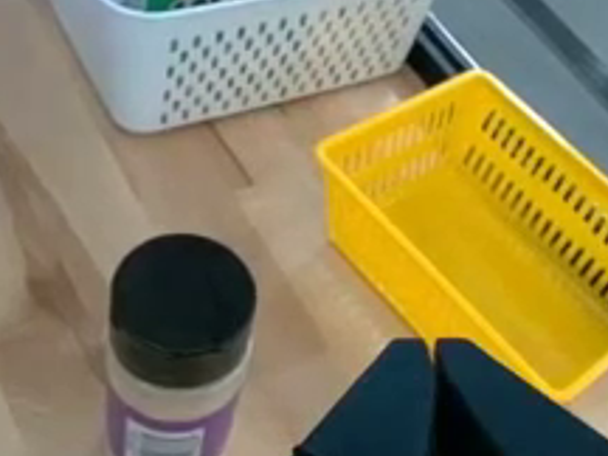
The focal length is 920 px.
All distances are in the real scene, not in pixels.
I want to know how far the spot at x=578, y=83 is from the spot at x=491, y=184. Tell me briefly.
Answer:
1480 millimeters or so.
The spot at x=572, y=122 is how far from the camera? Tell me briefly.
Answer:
Close to 1765 millimeters.
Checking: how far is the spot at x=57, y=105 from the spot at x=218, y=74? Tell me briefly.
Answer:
Looks like 87 millimeters.
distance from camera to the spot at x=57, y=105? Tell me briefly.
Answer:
468 millimeters or so.
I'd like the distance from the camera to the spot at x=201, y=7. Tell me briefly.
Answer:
Roughly 411 millimeters from the viewpoint.
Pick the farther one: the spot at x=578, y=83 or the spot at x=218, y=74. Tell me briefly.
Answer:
Farther: the spot at x=578, y=83
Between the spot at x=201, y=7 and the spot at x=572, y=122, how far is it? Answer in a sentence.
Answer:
They're about 1474 millimeters apart.
